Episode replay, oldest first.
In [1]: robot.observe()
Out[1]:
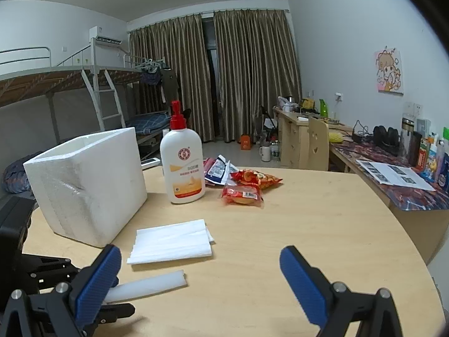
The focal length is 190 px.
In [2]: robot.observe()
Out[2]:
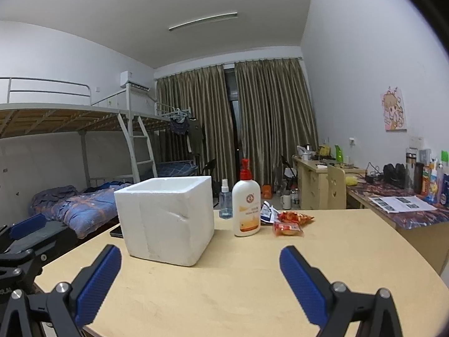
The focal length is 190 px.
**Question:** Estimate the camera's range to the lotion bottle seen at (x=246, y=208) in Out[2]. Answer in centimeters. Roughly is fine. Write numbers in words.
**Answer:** Forty-five centimetres.

